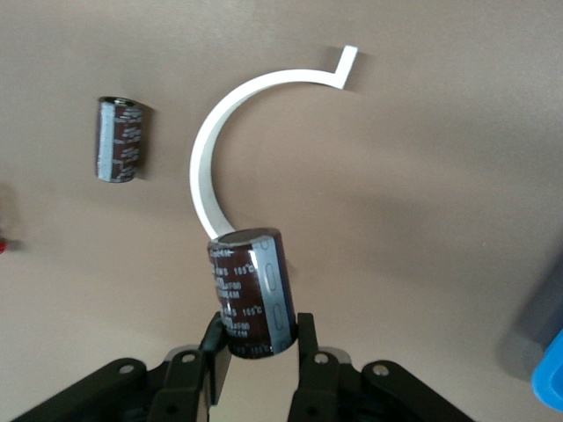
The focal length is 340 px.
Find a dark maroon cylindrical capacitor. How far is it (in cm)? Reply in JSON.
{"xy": [247, 258], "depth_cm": 11.8}
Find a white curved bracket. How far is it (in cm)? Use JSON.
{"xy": [215, 224], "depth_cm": 27.7}
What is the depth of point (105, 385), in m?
0.101
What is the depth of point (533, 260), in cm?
26.1
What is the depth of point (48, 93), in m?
0.277
